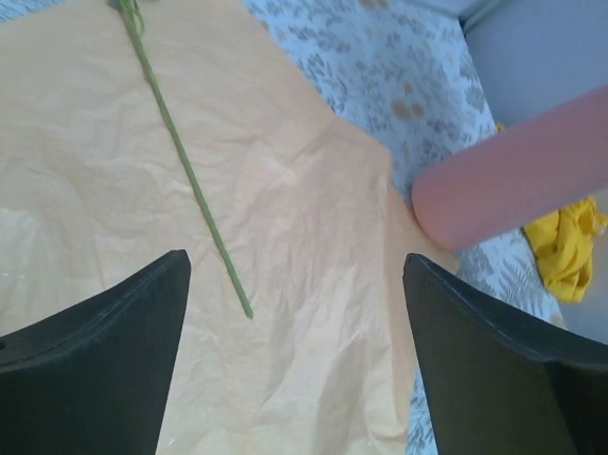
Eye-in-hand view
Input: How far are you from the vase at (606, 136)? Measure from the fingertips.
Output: From the end effector fingertips to the vase at (606, 136) it is 404 mm.
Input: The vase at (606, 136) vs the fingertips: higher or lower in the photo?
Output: In the photo, the vase at (606, 136) appears higher than the fingertips.
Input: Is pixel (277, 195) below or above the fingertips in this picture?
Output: In the picture, pixel (277, 195) is above the fingertips.
